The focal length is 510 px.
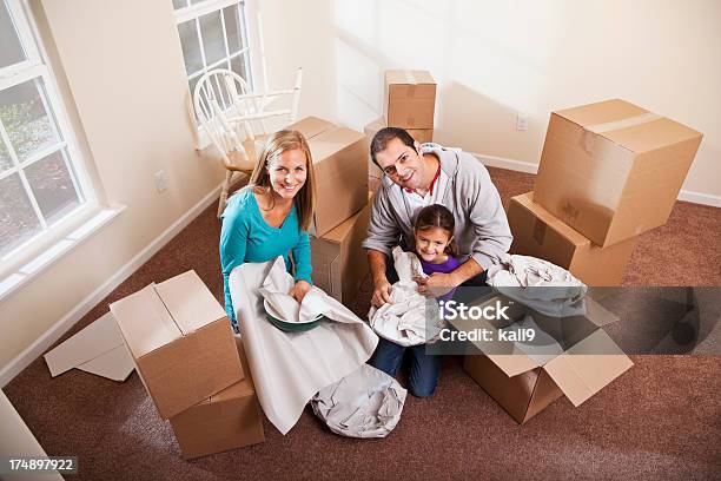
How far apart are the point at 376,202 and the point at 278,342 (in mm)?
702

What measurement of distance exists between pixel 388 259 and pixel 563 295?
2.29 ft

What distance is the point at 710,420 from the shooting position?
193cm

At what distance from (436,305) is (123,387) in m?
1.29

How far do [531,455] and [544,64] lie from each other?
92.4 inches

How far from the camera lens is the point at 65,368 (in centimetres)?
212

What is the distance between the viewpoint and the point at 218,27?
323 cm

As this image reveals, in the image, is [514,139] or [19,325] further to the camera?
[514,139]

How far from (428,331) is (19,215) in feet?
5.83

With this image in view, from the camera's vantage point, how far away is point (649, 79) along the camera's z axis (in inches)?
117

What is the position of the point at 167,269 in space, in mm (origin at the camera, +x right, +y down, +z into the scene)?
(-1006, 151, 2680)

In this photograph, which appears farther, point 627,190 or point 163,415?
point 627,190

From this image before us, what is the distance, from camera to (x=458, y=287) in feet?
6.70

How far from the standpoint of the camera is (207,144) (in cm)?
302

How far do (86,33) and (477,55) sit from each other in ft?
7.37

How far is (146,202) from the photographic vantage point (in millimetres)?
2682

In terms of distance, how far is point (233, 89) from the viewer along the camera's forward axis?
299 centimetres

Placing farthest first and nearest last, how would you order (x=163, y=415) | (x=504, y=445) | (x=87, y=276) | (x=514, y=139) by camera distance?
(x=514, y=139), (x=87, y=276), (x=504, y=445), (x=163, y=415)

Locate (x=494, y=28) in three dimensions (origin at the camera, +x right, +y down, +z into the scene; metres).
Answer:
(0.83, -1.31, 3.19)

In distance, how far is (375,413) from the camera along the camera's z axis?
74.5 inches

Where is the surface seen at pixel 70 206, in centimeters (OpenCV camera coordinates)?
(-134, -16, 238)

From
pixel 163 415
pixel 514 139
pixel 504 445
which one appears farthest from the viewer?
pixel 514 139

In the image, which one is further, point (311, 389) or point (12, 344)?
point (12, 344)
